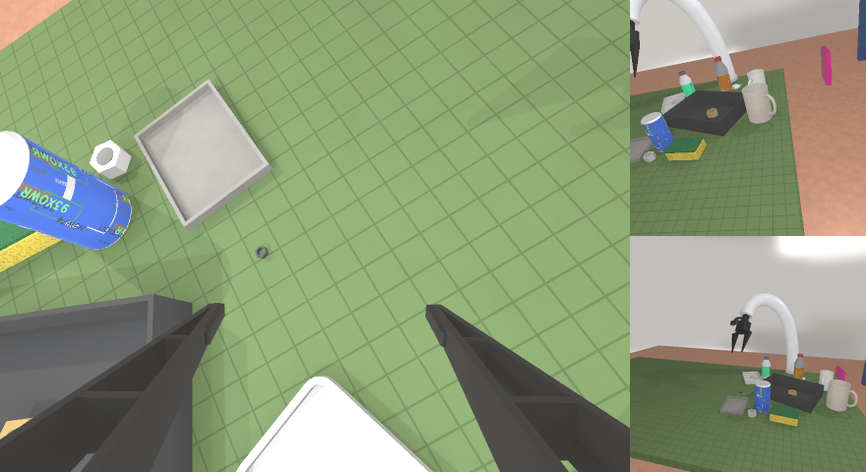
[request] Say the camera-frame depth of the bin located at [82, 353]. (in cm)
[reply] Approx. 38 cm.
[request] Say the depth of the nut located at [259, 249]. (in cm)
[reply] Approx. 36 cm.
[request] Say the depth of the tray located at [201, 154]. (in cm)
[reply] Approx. 41 cm.
